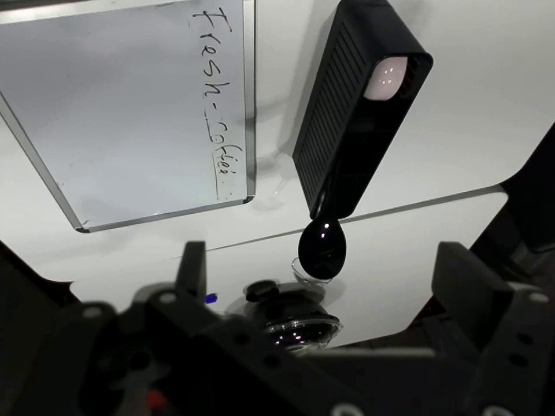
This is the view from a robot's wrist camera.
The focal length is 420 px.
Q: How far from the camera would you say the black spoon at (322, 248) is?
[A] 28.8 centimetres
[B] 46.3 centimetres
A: [B] 46.3 centimetres
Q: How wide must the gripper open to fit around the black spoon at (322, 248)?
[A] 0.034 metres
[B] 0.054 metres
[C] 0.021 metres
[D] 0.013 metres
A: [B] 0.054 metres
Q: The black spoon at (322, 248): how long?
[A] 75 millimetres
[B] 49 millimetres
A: [A] 75 millimetres
